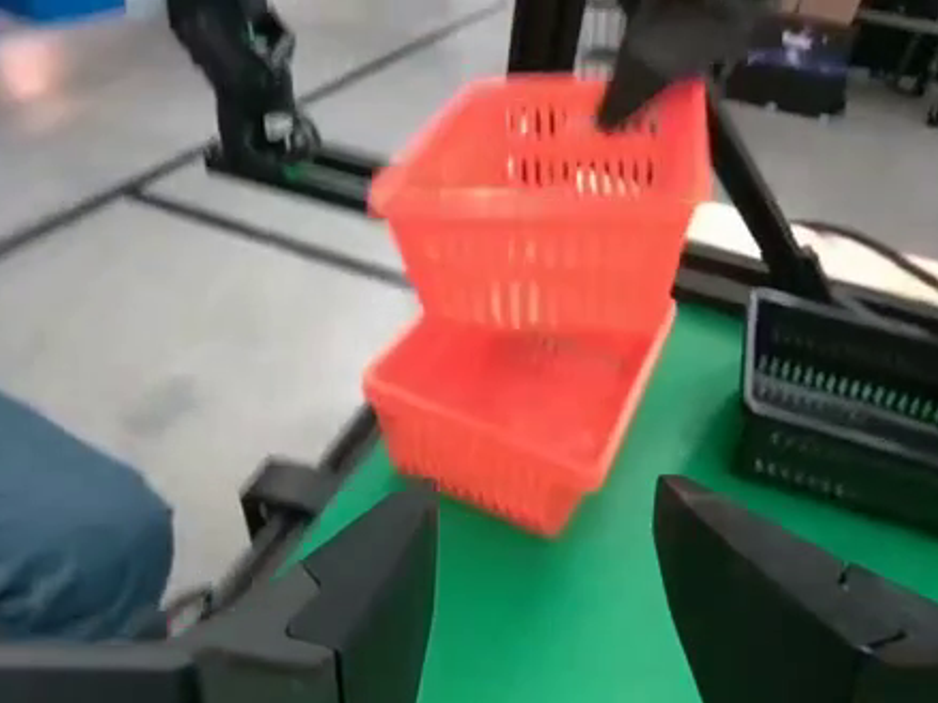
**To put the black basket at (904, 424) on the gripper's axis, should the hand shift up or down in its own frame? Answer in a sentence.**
In the gripper's own frame, the vertical direction toward the black basket at (904, 424) is down.

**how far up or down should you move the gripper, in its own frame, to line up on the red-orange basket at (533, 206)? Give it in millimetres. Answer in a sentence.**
The up/down move of the end effector in its own frame that lines it up with the red-orange basket at (533, 206) is 29 millimetres up.

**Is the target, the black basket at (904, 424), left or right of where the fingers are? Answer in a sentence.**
The lateral correction needed for the black basket at (904, 424) is to the right.

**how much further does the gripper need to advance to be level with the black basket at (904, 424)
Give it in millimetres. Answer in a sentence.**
Measured along the approach axis, the fingertips are short of the black basket at (904, 424) by 271 millimetres.

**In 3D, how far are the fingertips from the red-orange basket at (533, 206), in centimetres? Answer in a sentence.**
The distance separating the red-orange basket at (533, 206) from the fingertips is 16.2 centimetres.

